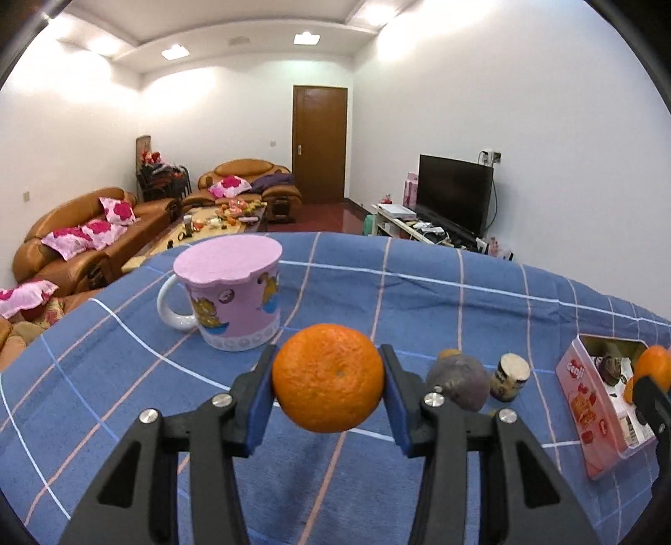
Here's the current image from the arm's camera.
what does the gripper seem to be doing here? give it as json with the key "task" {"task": "picking up or placing an orange on the table"}
Of the two, the blue checked cloth at x=420, y=294 and the round orange at x=328, y=384, which is closest to the camera? The round orange is nearer.
How do point x=266, y=364 and point x=421, y=277 compare, which is closer to the camera? Pretty sure it's point x=266, y=364.
Ranking the small jar at x=510, y=377 and point x=180, y=151 by distance from the camera, which comes out farther? Point x=180, y=151 is more distant.
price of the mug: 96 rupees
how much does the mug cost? the mug costs 96 rupees.
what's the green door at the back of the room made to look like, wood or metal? the door is brown, and looks like wood
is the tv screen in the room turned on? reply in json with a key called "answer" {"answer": "no"}
